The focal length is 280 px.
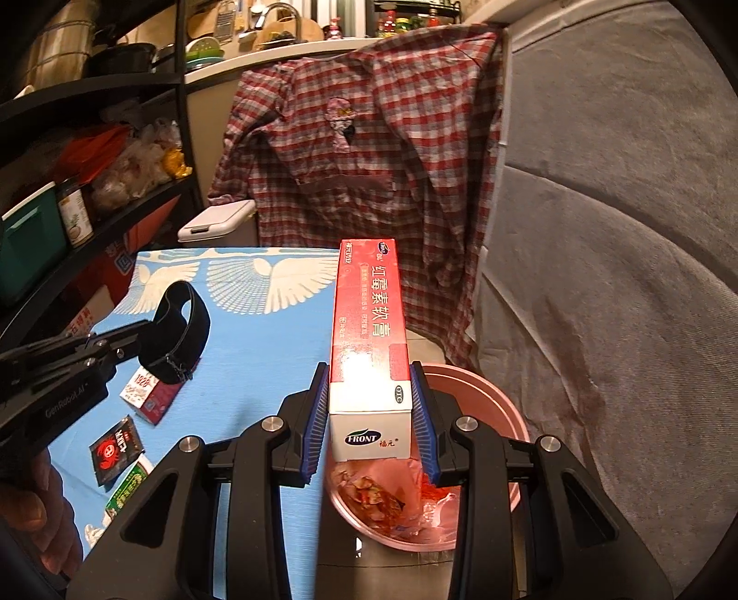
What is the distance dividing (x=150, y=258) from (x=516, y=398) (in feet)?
2.455

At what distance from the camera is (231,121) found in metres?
0.643

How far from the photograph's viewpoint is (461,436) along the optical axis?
71mm

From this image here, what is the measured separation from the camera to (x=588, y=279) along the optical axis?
209 mm

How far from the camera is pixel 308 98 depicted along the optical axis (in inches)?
23.66

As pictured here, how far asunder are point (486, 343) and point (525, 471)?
0.415 m

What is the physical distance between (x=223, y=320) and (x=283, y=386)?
18.0cm

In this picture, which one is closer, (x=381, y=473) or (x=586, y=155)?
(x=586, y=155)

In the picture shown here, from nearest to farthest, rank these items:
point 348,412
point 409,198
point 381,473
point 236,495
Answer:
1. point 236,495
2. point 348,412
3. point 381,473
4. point 409,198

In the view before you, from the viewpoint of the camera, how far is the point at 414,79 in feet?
1.356

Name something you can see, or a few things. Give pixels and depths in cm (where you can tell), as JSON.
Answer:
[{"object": "strap", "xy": [182, 333], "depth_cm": 15.7}, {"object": "pink bin", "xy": [507, 406], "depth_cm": 31.8}, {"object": "black sachet", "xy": [115, 450]}, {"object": "green packet", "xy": [129, 489]}]

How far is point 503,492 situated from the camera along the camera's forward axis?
49 mm

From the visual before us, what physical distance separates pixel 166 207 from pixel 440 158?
792mm

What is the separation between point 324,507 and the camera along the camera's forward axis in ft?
0.637

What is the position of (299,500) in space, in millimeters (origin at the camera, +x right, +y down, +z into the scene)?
(-58, 165, 191)

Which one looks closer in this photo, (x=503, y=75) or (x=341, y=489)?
(x=341, y=489)

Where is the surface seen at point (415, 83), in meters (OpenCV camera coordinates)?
(0.089, -0.419, 0.417)

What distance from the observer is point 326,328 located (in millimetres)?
369
